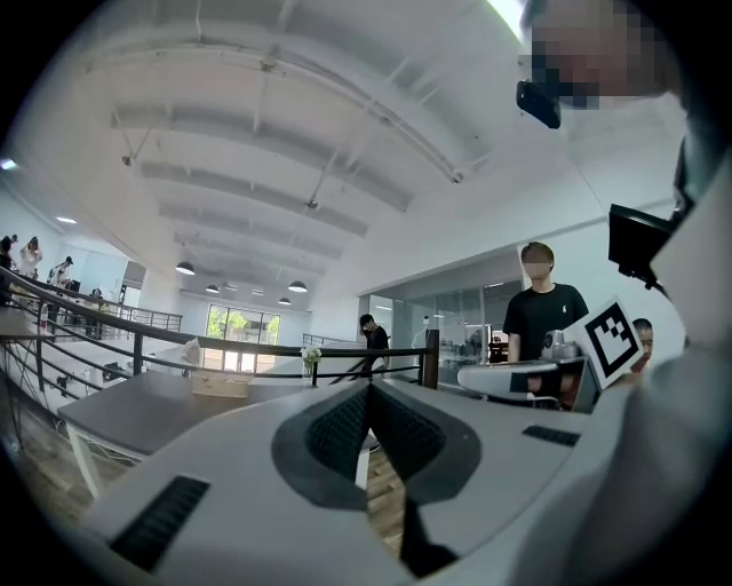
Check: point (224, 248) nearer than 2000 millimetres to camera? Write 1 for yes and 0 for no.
0

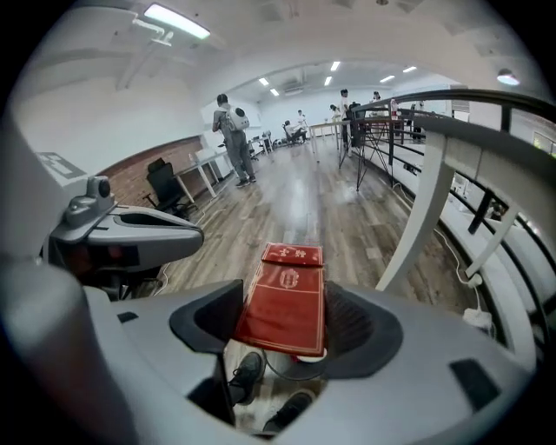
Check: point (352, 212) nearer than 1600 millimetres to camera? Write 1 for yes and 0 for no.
1

